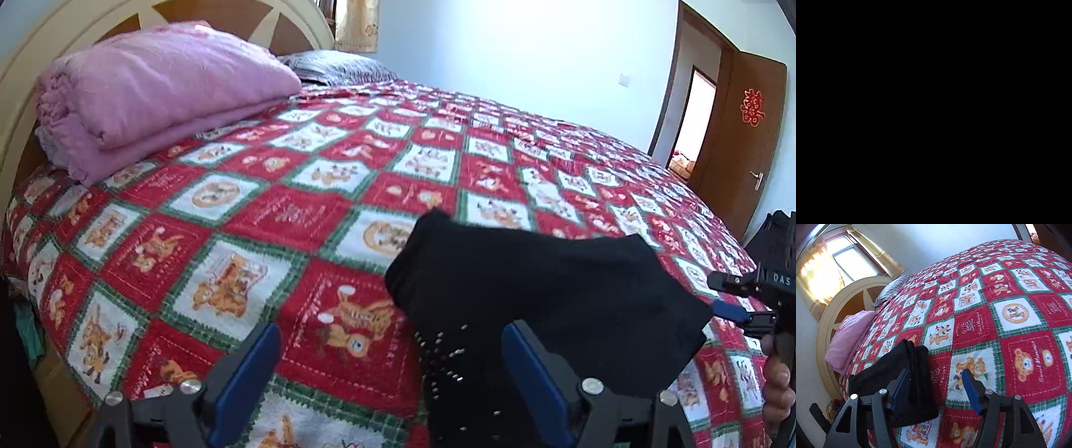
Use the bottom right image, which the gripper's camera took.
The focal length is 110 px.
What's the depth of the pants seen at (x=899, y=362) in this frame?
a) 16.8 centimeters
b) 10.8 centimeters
a)
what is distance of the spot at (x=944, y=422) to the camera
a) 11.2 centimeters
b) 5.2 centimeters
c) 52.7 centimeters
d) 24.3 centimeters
a)
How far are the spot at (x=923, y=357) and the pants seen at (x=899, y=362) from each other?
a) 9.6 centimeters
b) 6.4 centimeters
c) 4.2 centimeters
c)
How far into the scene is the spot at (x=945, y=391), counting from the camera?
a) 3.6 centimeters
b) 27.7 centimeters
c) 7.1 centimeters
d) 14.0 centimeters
d)
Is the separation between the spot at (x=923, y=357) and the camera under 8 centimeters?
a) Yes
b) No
b)
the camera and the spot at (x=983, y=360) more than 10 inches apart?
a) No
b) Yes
a)
